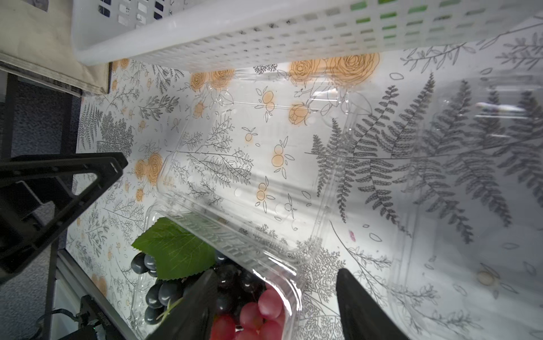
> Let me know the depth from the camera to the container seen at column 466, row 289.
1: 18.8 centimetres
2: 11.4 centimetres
2: 11.4 centimetres
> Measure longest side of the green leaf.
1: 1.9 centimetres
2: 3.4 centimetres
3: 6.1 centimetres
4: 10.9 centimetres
3: 6.1 centimetres
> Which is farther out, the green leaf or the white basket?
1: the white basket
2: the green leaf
2: the green leaf
